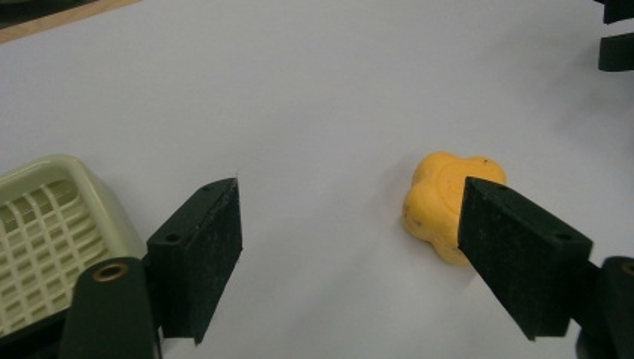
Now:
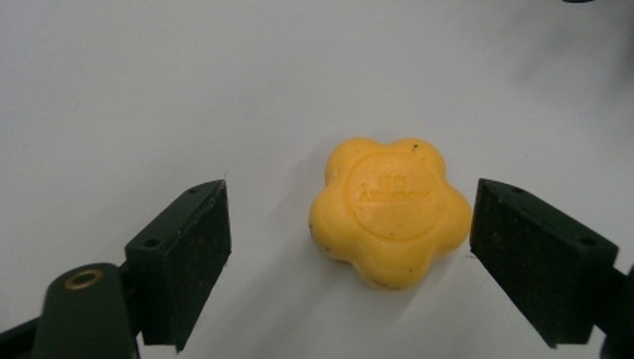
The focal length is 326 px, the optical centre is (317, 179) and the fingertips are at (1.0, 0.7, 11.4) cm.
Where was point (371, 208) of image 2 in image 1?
[455, 196]
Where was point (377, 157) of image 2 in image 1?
[458, 165]
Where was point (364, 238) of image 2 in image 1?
[450, 216]
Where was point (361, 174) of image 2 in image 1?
[447, 174]
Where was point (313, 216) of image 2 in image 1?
[410, 199]
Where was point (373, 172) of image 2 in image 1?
[455, 174]
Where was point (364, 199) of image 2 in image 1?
[449, 190]
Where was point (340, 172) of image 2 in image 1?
[431, 172]
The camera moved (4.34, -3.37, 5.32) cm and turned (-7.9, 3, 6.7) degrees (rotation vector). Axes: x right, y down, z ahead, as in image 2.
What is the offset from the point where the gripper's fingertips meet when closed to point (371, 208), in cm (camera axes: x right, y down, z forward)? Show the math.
Same point in image 1: (455, 196)
Lens distortion: small
With the camera's turn undone = (455, 196) rotated by (7.9, -3, -6.7) degrees = (434, 136)
Disparity in y = 136 - 208 = -72 px
Pixels from centre = 136 - 179 = -43 px
Depth = (focal length * move down - pixels from centre * move ahead) / disparity = (326 * (-3.37) - (-43) * 5.32) / (-72) = (-1098.62 - (-228.76)) / (-72) = -869.86 / (-72) = 12.1 cm
Right of the camera = (x - centre x) * depth / focal length = (371 - 317) * 12.1 / 326 = 2.0 cm
Down from the camera = (y - centre y) * depth / focal length = (208 - 179) * 12.1 / 326 = 1.1 cm
Offset = (right, down, depth) - fingertips = (2.0, 1.1, 12.1) - (1.0, 0.7, 11.4) = (1.0, 0.4, 0.7) cm
Between the fingers? maybe
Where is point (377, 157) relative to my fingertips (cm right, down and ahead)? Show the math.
Same point in image 1: (458, 165)
Lens distortion: small
With the camera's turn undone = (458, 165) rotated by (7.9, -3, -6.7) degrees = (435, 105)
Disparity in x = 435 - 377 = 58 px
Pixels from centre = 435 - 317 = 118 px
Depth = (focal length * move right - pixels from centre * move ahead) / disparity = (326 * 4.34 - 118 * 5.32) / 58 = (1414.84 - 627.76) / 58 = 787.08 / 58 = 13.6 cm
Right of the camera = (x - centre x) * depth / focal length = (377 - 317) * 13.6 / 326 = 2.5 cm
Down from the camera = (y - centre y) * depth / focal length = (157 - 179) * 13.6 / 326 = -0.9 cm
Offset = (right, down, depth) - fingertips = (2.5, -0.9, 13.6) - (1.0, 0.7, 11.4) = (1.5, -1.6, 2.2) cm
Between the fingers? no
